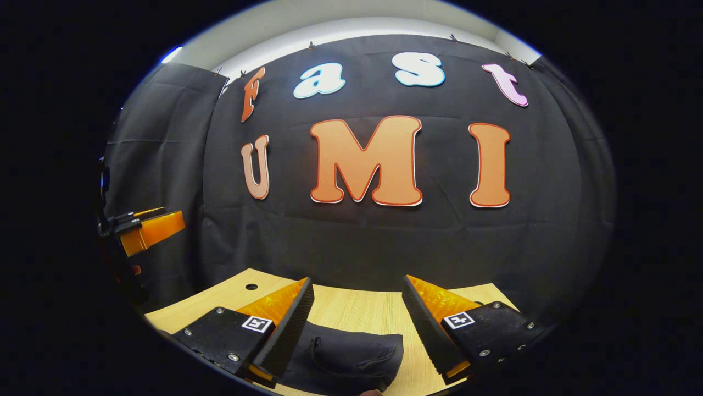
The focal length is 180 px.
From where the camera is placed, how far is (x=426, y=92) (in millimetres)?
423

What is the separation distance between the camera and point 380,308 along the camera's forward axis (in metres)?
0.47

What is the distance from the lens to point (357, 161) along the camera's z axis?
509 mm

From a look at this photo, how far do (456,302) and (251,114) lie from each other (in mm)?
913

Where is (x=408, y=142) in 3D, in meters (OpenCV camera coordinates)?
(0.158, -0.197, 0.463)

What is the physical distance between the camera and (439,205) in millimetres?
470

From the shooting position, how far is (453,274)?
1.623 feet

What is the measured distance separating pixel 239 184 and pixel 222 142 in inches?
11.95

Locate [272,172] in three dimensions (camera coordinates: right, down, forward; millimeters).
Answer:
(-305, -132, 608)

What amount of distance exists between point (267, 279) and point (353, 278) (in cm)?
40.0

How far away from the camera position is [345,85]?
18.91 inches

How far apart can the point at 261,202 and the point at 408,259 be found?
619mm

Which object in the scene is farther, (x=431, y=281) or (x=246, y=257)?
(x=246, y=257)

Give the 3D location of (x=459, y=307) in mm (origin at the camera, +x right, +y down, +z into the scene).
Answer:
(66, 74, 77)

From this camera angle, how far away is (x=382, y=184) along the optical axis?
49.9 centimetres

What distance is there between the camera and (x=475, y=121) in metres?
0.40

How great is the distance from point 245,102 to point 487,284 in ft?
4.72

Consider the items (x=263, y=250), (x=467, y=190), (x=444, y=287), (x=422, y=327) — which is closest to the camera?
(x=422, y=327)

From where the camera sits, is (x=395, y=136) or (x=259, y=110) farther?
(x=259, y=110)

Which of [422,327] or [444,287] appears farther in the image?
[444,287]

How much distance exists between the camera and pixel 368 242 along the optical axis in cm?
54.6

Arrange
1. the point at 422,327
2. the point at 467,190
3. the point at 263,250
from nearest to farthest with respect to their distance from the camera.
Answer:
the point at 422,327
the point at 467,190
the point at 263,250

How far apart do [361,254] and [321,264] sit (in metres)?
0.17
